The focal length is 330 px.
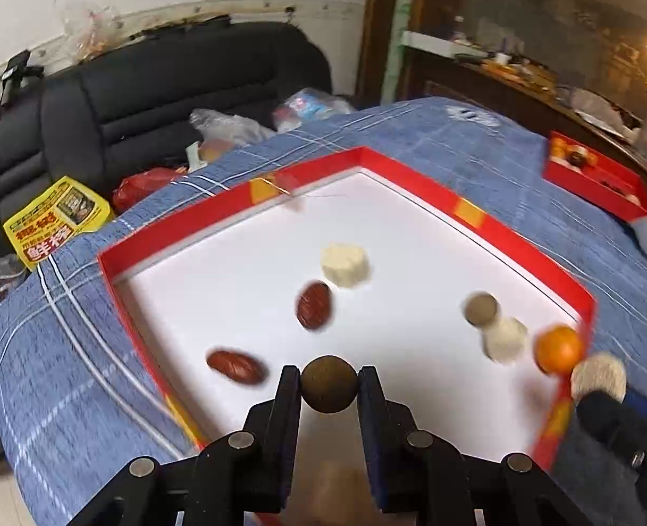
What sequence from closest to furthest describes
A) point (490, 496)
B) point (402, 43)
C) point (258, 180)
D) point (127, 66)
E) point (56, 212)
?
1. point (490, 496)
2. point (258, 180)
3. point (56, 212)
4. point (127, 66)
5. point (402, 43)

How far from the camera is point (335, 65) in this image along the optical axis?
1.342 meters

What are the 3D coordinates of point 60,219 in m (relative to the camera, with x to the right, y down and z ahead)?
(-0.597, -0.117, 0.566)

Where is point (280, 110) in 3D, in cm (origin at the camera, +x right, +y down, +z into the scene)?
(-13.1, -47.9, 94.4)

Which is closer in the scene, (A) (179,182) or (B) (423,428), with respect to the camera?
(B) (423,428)

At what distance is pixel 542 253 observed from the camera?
22.4cm

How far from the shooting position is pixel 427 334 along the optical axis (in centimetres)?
18.7

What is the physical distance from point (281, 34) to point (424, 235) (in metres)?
1.122

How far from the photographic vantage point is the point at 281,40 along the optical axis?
0.994 m

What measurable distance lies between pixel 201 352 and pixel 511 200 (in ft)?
1.160

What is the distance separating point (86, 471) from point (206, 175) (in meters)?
0.261

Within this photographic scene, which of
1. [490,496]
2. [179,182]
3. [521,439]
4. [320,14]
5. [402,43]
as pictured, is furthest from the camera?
[320,14]

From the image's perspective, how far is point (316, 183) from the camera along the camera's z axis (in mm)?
289

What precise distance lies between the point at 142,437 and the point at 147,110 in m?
1.004

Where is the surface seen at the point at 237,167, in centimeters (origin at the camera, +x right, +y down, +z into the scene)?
(-8.4, -9.4, 30.5)

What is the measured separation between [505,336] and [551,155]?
447 mm

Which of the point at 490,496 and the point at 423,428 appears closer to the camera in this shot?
the point at 490,496

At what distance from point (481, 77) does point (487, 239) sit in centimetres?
85.3

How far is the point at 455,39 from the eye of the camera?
0.868 meters

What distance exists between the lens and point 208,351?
0.165 meters

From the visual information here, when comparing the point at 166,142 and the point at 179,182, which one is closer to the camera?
the point at 179,182

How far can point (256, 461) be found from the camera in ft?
0.231

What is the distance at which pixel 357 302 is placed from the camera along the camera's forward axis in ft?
0.654
